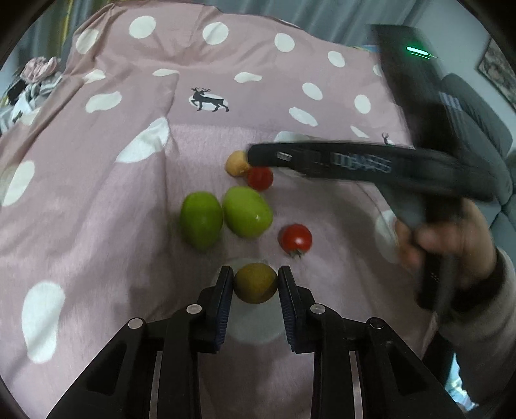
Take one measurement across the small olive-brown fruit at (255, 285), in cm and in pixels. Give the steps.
Actual span: about 2.5 cm
Edge pixels: (255, 262), (255, 304)
Span in pixels = 304 - 262 = 42 px
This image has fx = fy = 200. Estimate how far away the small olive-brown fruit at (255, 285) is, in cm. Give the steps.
Depth = focal length * actual span / span in pixels = 200 * 2.5 / 42 = 11.9 cm
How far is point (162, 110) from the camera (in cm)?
21.0
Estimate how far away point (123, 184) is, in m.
0.135
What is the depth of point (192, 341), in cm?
6.2
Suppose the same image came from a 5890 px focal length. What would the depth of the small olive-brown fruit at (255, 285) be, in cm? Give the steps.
Depth = focal length * actual span / span in pixels = 5890 * 2.5 / 42 = 350.6 cm
